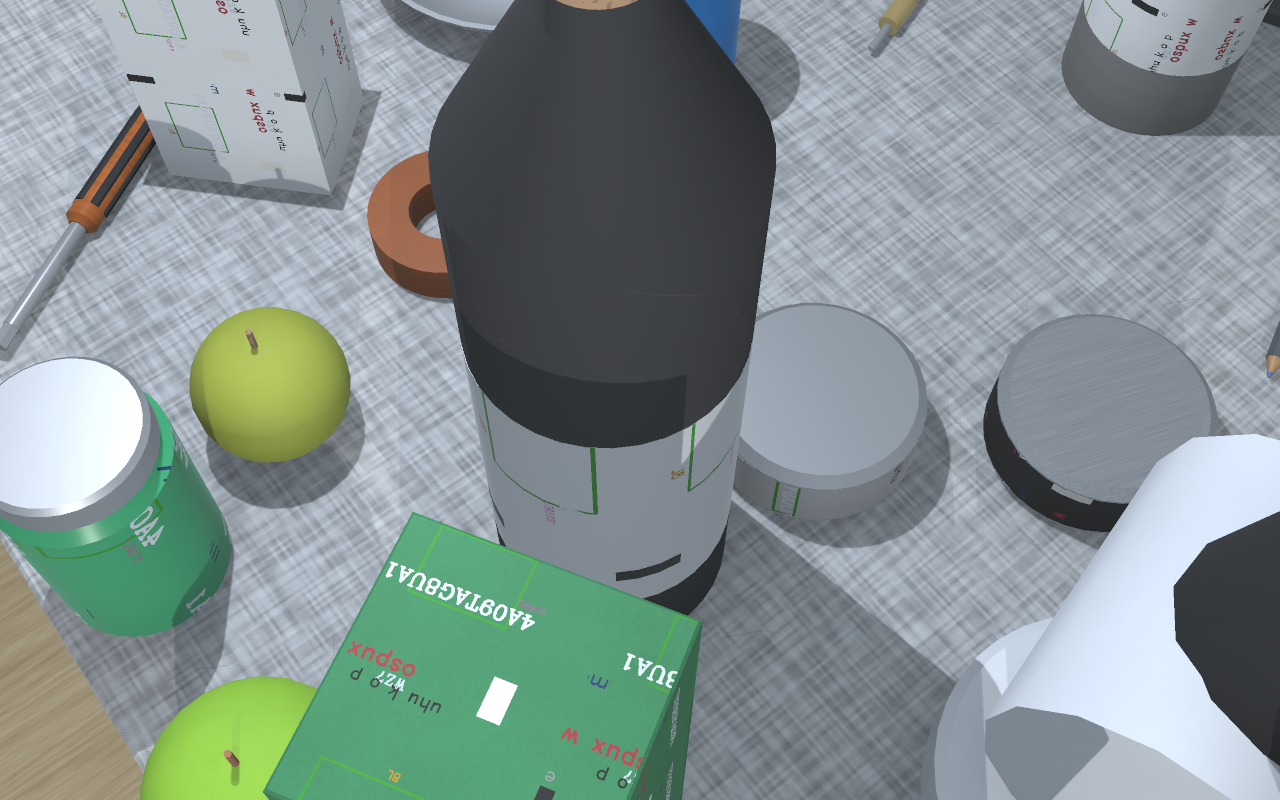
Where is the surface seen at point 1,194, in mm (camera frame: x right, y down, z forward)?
(-289, -93, 646)

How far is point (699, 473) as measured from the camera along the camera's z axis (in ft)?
1.450

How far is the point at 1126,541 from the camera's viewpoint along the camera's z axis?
0.392 meters

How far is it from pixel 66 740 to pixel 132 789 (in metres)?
0.089

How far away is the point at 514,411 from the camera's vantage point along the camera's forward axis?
40.4cm

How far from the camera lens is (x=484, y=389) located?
0.412 metres

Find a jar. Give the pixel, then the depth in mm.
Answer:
(106, 498), 455 mm

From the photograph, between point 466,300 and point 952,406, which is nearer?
point 466,300

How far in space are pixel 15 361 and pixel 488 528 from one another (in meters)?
0.217

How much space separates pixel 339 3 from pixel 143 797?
34.1 centimetres

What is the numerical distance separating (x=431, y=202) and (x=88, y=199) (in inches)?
5.87

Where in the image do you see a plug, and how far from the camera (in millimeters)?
(893,20), 689 millimeters

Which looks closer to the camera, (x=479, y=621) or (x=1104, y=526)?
(x=479, y=621)

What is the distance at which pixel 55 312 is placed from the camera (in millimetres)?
614

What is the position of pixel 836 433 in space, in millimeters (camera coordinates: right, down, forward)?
(75, 13, 546)

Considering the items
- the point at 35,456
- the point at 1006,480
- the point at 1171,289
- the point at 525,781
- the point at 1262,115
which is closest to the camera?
the point at 525,781

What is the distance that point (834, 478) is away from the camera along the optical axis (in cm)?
53.7

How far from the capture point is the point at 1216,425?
1.812 feet

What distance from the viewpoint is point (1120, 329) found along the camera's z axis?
570 millimetres
